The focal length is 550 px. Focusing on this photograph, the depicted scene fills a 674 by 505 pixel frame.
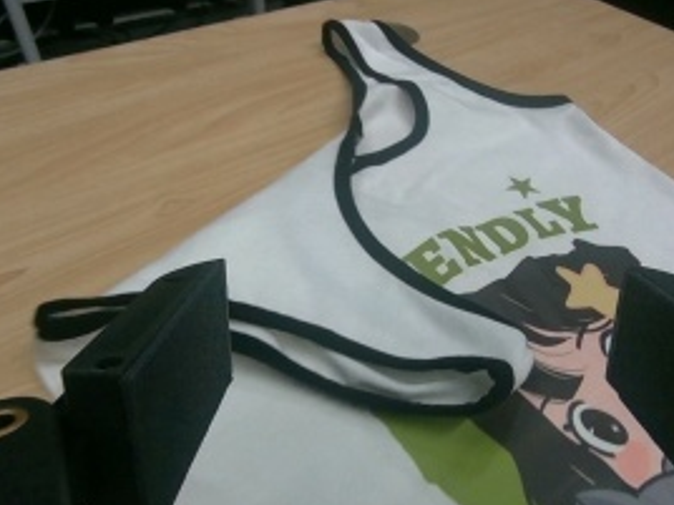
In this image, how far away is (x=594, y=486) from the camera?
188 mm

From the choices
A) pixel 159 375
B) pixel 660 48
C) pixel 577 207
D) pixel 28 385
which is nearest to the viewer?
pixel 159 375

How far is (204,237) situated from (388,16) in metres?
0.33

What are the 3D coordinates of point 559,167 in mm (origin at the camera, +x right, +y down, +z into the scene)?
(136, -52, 326)

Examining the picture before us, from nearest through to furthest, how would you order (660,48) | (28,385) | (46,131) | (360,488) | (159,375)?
(159,375)
(360,488)
(28,385)
(46,131)
(660,48)

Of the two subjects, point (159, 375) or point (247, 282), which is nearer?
point (159, 375)

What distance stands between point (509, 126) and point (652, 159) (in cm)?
9.4

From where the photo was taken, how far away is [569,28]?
0.49 m

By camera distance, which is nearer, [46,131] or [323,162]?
[323,162]

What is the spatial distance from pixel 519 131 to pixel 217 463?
0.28 meters

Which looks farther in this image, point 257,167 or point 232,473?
point 257,167

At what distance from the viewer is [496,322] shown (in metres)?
0.23

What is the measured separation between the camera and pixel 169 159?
0.32m

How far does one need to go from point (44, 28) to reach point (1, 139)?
1.87 m

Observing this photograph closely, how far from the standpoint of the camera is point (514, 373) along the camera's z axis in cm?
19.0

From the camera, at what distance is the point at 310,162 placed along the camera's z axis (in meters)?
0.30

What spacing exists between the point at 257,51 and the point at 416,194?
0.663ft

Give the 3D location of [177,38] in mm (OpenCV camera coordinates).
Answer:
(-124, -167, 430)

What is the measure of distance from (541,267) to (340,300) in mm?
103

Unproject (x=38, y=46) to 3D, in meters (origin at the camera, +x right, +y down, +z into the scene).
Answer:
(-0.984, -0.683, 1.840)

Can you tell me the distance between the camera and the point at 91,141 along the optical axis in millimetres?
327

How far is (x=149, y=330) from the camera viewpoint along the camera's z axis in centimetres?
7.6

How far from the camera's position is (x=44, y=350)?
22.3 centimetres
